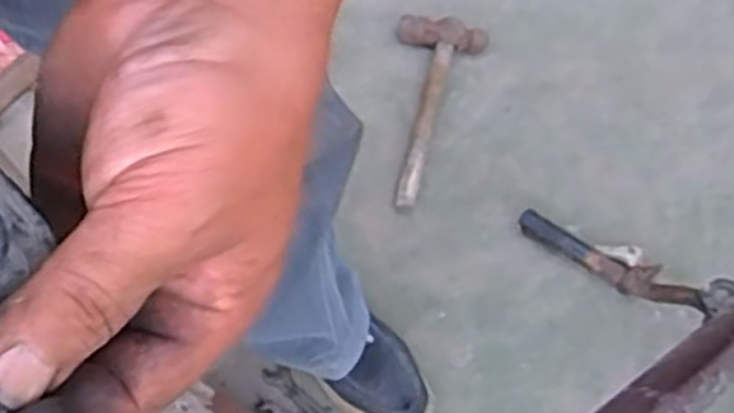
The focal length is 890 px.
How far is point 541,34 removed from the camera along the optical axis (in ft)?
4.168

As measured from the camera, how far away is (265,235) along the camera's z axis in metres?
0.234

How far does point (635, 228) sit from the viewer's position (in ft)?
3.591

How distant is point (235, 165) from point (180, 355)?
2.28 inches

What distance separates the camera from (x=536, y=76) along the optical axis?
1241 mm

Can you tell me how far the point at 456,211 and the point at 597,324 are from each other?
22.9cm

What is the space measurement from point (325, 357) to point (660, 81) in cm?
64.5

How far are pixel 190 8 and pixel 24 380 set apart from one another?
10.1 centimetres

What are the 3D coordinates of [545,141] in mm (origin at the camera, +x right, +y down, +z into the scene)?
(231, -83, 1186)

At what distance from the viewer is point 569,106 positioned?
1.208 meters

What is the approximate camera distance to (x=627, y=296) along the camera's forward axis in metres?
1.041

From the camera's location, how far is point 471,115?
1.229 metres

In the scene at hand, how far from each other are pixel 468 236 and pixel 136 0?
913 mm

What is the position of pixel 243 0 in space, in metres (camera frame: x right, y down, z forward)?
(-0.032, -0.052, 0.231)

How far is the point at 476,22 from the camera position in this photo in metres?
1.298

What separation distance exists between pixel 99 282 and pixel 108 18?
2.93 inches

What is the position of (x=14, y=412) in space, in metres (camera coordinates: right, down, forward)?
(-0.081, 0.047, 0.198)

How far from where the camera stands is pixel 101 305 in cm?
20.5
